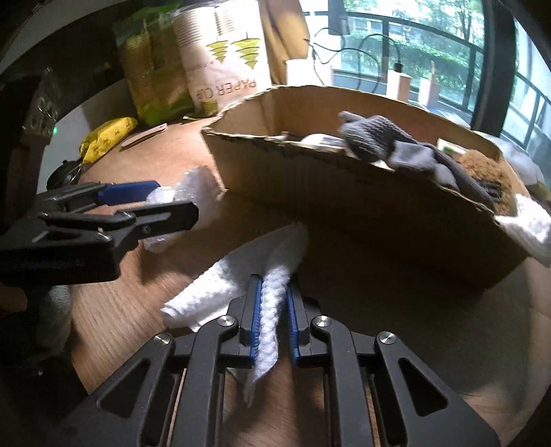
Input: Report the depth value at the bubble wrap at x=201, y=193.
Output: 15.4 centimeters
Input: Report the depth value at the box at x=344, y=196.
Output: 11.6 centimeters
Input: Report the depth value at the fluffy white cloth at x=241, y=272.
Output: 12.5 centimeters
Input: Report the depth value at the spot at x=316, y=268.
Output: 13.5 centimeters
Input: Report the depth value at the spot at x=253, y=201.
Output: 18.0 centimeters
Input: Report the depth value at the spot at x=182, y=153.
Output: 25.7 centimeters
